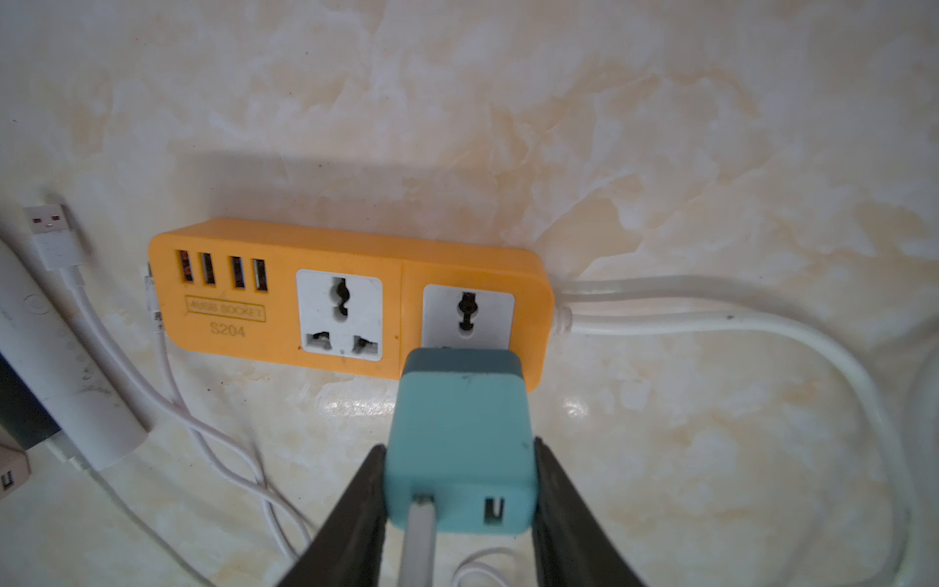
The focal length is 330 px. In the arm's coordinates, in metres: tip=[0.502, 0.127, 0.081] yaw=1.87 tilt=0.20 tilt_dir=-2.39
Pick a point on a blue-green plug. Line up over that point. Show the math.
Blue-green plug: pixel (460, 406)
Where the gripper would land: (460, 469)
Offset right in the image ≈ -0.001 m
Offset up in the image ≈ 0.017 m
Image right, in the arm's axes = (cos(yaw), sin(yaw)) = (cos(1.87), sin(1.87)) = (-0.295, 0.956)
Image up, in the arm's axes = (-sin(yaw), cos(yaw)) = (-0.956, -0.295)
Move = offset right × image right + offset up × image up = -0.001 × (-0.295, 0.956) + 0.017 × (-0.956, -0.295) = (-0.016, -0.006) m
Goal = tip + move = (0.502, 0.127) + (-0.016, -0.006) = (0.486, 0.121) m
Distance to move = √((-0.016)² + (-0.006)²) = 0.017 m
Lined up already (within 0.02 m)? 0.017 < 0.02, so yes
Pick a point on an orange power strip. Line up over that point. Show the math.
Orange power strip: pixel (275, 335)
Where the gripper would land: (460, 469)
Offset right in the image ≈ -0.078 m
Offset up in the image ≈ 0.018 m
Image right, in the arm's axes = (cos(yaw), sin(yaw)) = (cos(1.87), sin(1.87)) = (-0.295, 0.956)
Image up, in the arm's axes = (-sin(yaw), cos(yaw)) = (-0.956, -0.295)
Move = offset right × image right + offset up × image up = -0.078 × (-0.295, 0.956) + 0.018 × (-0.956, -0.295) = (0.006, -0.080) m
Goal = tip + move = (0.502, 0.127) + (0.006, -0.080) = (0.508, 0.047) m
Distance to move = √(0.006² + (-0.080)²) = 0.080 m
Lined up already (within 0.02 m)? 0.080 ≥ 0.02, so no
